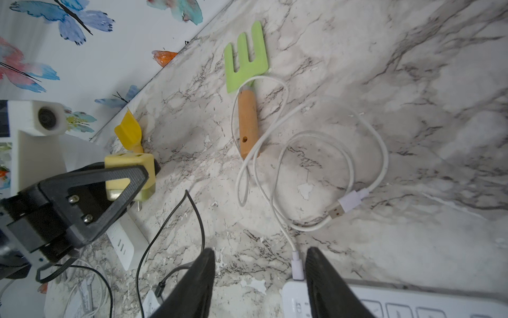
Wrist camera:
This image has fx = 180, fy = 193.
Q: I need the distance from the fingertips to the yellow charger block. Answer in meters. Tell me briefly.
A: 0.145 meters away.
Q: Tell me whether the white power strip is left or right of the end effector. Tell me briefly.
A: My answer: left.
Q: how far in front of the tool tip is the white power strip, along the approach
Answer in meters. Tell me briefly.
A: Around 0.148 meters forward.
